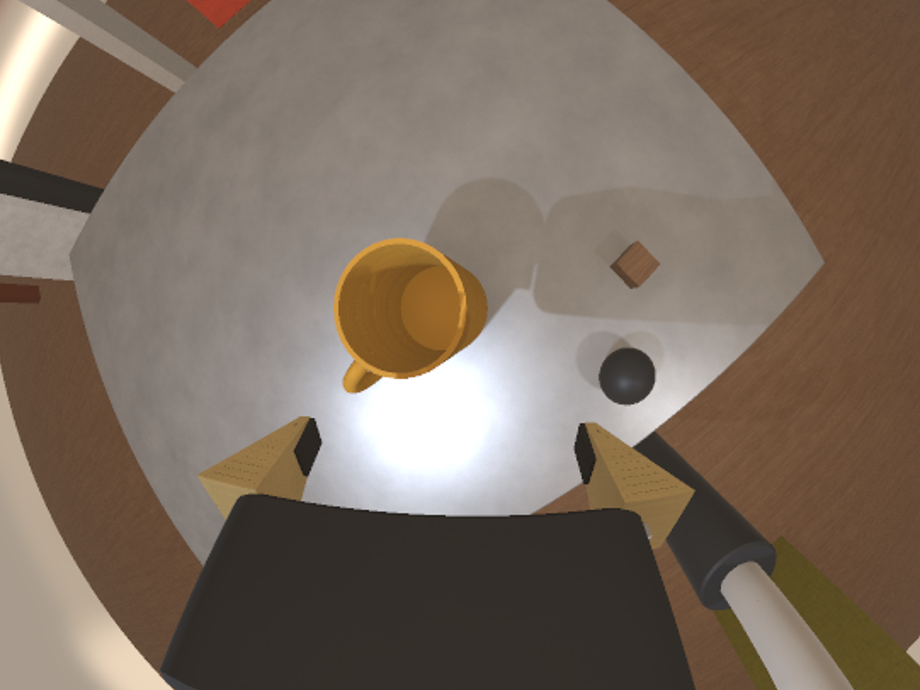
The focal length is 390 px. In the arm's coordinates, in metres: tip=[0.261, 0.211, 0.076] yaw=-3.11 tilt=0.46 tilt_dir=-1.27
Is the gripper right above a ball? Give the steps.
Ball: at (626, 376)
Going straight down, the gripper lands at: (487, 368)
Gap right in the image ≈ 0.099 m
Gap up in the image ≈ 0.000 m
Image right, in the arm's axes = (cos(yaw), sin(yaw)) = (cos(-3.11), sin(-3.11)) = (-1.000, -0.032)
Image up, in the arm's axes = (-sin(yaw), cos(yaw)) = (0.032, -1.000)
Move = gap right × image right + gap up × image up = 0.099 × (-1.000, -0.032) + 0.000 × (0.032, -1.000) = (-0.099, -0.003) m
New position = tip + move = (0.261, 0.211) + (-0.099, -0.003) = (0.162, 0.208) m
Length of the move = √((-0.099)² + (-0.003)²) = 0.099 m
Lined up (within 0.02 m)? 0.099 ≥ 0.02, so no
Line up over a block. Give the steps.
Block: at (635, 265)
Going straight down, the gripper lands at: (487, 368)
Gap right in the image ≈ 0.111 m
Gap up in the image ≈ 0.078 m
Image right, in the arm's axes = (cos(yaw), sin(yaw)) = (cos(-3.11), sin(-3.11)) = (-1.000, -0.032)
Image up, in the arm's axes = (-sin(yaw), cos(yaw)) = (0.032, -1.000)
Move = gap right × image right + gap up × image up = 0.111 × (-1.000, -0.032) + 0.078 × (0.032, -1.000) = (-0.109, -0.082) m
New position = tip + move = (0.261, 0.211) + (-0.109, -0.082) = (0.152, 0.129) m
Length of the move = √((-0.109)² + (-0.082)²) = 0.136 m
Lined up before moving (within 0.02 m)? 0.136 ≥ 0.02, so no
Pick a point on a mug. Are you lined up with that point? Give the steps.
Mug: at (405, 311)
Going straight down, the gripper lands at: (487, 368)
Gap right in the image ≈ -0.065 m
Gap up in the image ≈ 0.043 m
Image right, in the arm's axes = (cos(yaw), sin(yaw)) = (cos(-3.11), sin(-3.11)) = (-1.000, -0.032)
Image up, in the arm's axes = (-sin(yaw), cos(yaw)) = (0.032, -1.000)
Move = gap right × image right + gap up × image up = -0.065 × (-1.000, -0.032) + 0.043 × (0.032, -1.000) = (0.066, -0.041) m
New position = tip + move = (0.261, 0.211) + (0.066, -0.041) = (0.327, 0.170) m
Length of the move = √(0.066² + (-0.041)²) = 0.078 m
Lined up (within 0.02 m)? 0.078 ≥ 0.02, so no
